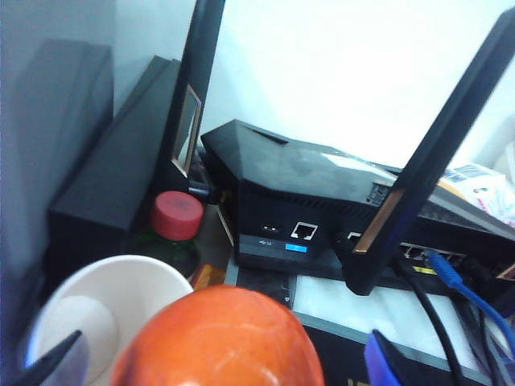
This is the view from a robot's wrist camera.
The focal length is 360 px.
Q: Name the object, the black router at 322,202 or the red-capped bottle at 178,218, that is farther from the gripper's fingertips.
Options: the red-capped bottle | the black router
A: the black router
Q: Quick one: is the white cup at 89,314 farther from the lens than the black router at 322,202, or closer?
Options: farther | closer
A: closer
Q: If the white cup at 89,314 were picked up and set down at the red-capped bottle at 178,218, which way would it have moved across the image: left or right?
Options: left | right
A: right
